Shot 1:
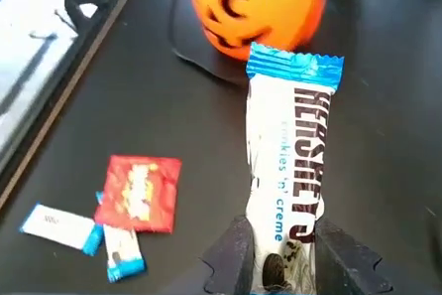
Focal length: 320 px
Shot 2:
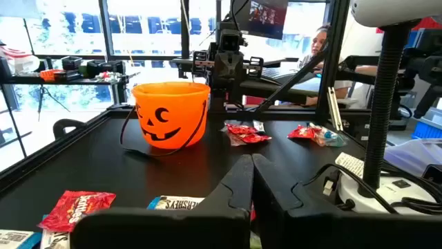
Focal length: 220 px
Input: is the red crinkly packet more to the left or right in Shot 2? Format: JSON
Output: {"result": "left"}
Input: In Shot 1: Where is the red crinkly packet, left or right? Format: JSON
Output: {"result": "left"}
